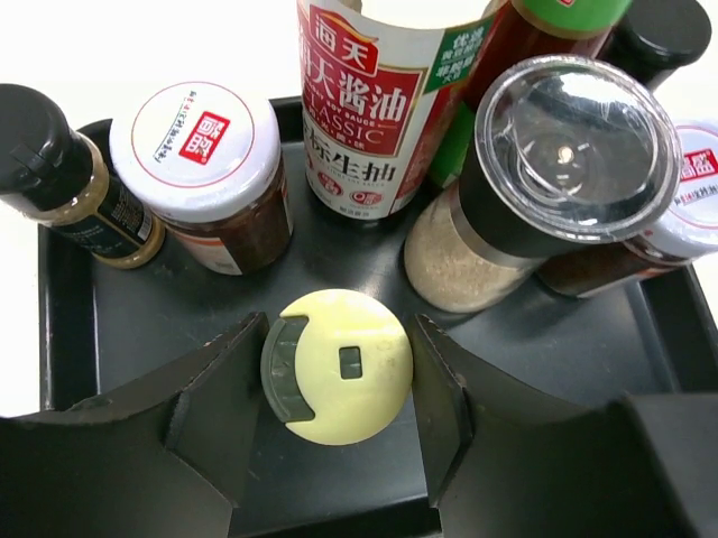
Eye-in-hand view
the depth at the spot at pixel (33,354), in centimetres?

About 22.6 centimetres.

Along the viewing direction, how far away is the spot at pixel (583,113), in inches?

About 5.2 inches.

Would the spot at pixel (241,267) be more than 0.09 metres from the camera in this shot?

Yes.

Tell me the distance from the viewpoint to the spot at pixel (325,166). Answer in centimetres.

About 19.2 centimetres.

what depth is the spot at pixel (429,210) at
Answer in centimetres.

About 21.0 centimetres.

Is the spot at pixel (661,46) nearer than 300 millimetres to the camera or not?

Yes.

